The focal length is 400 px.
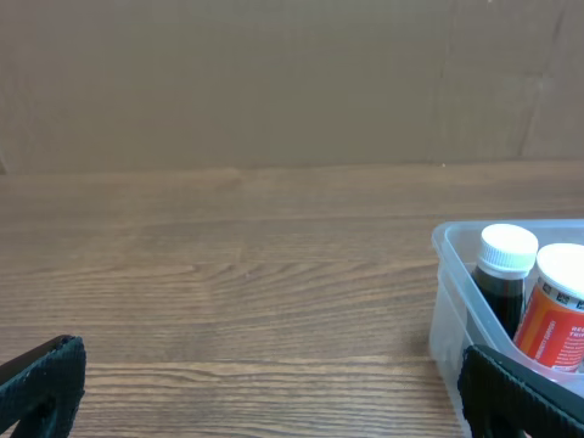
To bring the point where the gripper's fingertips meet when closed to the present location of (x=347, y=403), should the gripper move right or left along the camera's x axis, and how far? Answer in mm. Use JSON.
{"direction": "right", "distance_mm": 43}

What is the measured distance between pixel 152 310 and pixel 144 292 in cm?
2.9

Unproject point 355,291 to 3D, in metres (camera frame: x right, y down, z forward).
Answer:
(0.058, 0.067, 0.367)

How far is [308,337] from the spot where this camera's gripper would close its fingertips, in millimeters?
232

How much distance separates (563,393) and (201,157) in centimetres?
58.2

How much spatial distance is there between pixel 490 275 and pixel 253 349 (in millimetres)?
176

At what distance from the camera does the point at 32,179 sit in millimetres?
587

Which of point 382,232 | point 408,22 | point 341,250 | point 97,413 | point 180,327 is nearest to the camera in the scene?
point 97,413

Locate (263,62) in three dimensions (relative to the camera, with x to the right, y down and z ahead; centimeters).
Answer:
(-4.0, -21.3, 53.8)

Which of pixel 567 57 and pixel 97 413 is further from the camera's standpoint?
pixel 567 57

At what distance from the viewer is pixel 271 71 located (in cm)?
54.4

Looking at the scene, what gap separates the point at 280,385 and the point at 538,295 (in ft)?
0.57

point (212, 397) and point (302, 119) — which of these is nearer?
point (212, 397)

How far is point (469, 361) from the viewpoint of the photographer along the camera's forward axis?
0.309 ft

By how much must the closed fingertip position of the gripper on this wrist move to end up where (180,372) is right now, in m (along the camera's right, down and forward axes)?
(-0.077, 0.080, 0.192)

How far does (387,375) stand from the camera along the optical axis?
0.29m

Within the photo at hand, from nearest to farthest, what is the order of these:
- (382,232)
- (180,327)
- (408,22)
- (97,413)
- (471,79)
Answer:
(97,413) → (180,327) → (382,232) → (408,22) → (471,79)

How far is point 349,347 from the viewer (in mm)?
310

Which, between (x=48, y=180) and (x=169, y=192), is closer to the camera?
(x=169, y=192)

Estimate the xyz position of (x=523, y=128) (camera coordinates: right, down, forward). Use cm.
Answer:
(34.5, -13.5, 60.3)

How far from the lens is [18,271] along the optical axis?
15.32 inches

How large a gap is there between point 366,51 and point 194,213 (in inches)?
12.42

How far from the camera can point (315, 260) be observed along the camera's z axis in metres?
0.41

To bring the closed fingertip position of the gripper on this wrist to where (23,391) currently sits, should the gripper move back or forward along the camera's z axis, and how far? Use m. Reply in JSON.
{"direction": "back", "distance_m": 0.025}

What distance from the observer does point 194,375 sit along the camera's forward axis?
11.22 inches

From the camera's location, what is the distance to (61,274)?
0.39m

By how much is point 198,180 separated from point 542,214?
0.45 metres
